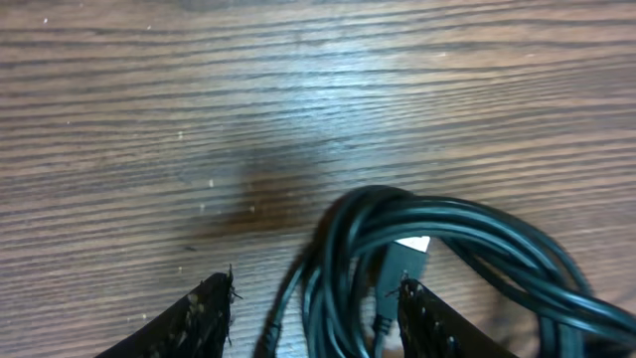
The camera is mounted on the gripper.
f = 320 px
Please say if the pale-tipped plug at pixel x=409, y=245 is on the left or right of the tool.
right

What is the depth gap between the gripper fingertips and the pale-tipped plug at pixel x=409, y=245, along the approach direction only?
32 millimeters

